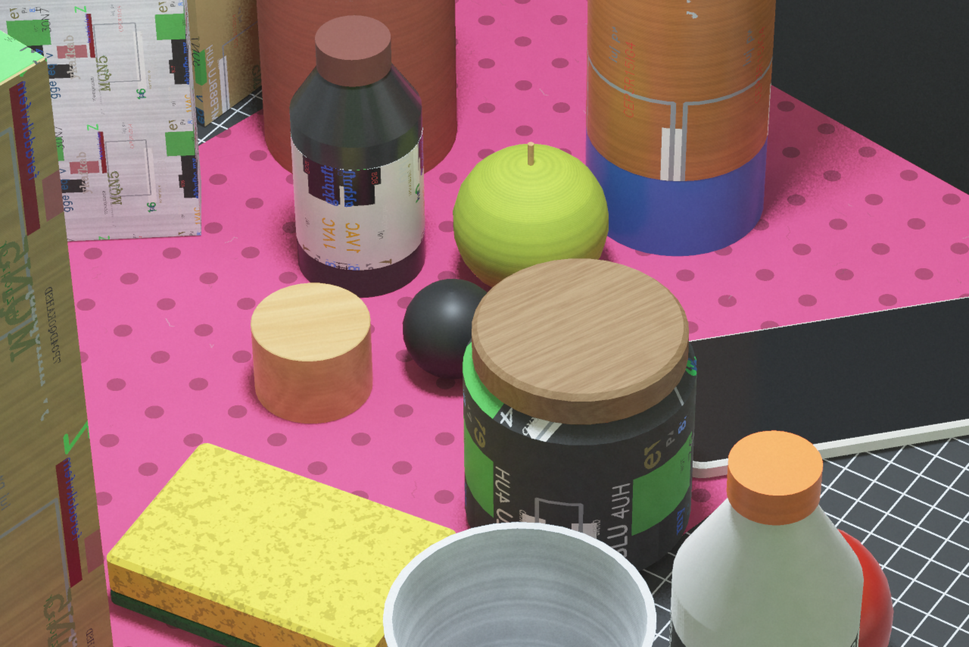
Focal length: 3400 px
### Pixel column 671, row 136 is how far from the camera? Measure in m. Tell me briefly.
Around 1.37 m.

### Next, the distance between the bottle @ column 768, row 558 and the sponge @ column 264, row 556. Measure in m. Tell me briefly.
Around 0.24 m, point to point.

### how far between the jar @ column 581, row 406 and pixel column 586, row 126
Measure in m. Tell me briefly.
Straight line: 0.24 m.

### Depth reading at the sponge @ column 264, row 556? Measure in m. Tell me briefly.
Approximately 1.25 m.

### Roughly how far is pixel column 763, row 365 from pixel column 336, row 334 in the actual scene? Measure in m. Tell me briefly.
0.17 m or so.

